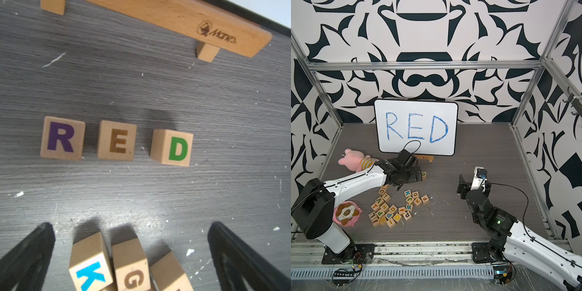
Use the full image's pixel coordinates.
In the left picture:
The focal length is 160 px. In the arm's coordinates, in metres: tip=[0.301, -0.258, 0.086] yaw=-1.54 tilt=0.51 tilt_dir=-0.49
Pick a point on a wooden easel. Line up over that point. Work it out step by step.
Wooden easel: at (181, 23)
Where the gripper would land: (109, 192)
Error right in the picture ≈ 0.048 m
Error up in the picture ≈ 0.132 m
Picture right, in the arm's axes = (cos(yaw), sin(yaw)) = (cos(-1.54), sin(-1.54)) = (0.031, -1.000)
Picture up, in the arm's axes = (-sin(yaw), cos(yaw)) = (1.000, 0.031)
Move = error right × picture right + error up × picture up = 0.048 × (0.031, -1.000) + 0.132 × (1.000, 0.031) = (0.133, -0.044) m
Target = tip + move = (0.301, -0.258) + (0.133, -0.044) = (0.434, -0.302) m
Distance to move = √(0.133² + (-0.044)²) = 0.140 m
Lined up already (within 0.02 m)? 0.140 ≥ 0.02, so no
